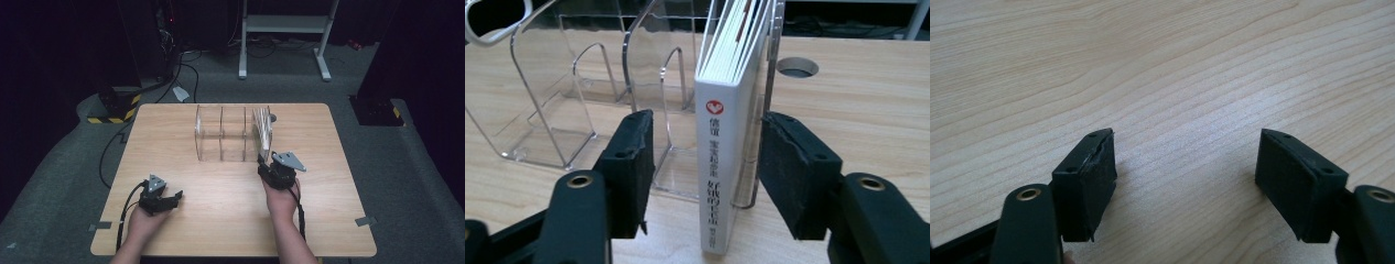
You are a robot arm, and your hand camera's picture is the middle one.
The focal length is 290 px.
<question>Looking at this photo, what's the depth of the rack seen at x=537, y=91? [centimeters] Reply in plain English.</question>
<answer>19.6 centimeters or so.</answer>
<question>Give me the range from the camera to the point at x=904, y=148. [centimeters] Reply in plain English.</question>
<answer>It's about 24.9 centimeters away.</answer>
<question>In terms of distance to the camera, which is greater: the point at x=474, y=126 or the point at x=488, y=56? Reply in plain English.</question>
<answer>I'd go with the point at x=474, y=126.</answer>
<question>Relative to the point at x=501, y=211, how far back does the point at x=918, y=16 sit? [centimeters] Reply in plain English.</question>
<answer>About 123.3 centimeters.</answer>
